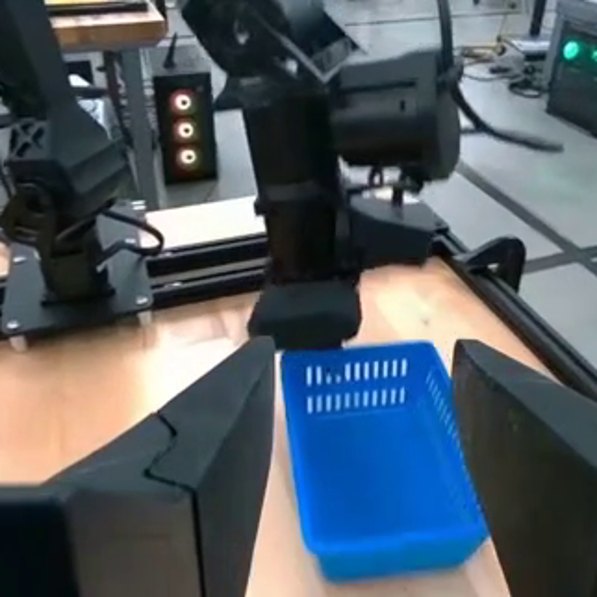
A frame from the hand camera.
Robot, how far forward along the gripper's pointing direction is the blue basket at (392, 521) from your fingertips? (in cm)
20.0 cm

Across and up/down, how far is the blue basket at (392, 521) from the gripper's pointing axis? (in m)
right: 0.039 m and down: 0.227 m

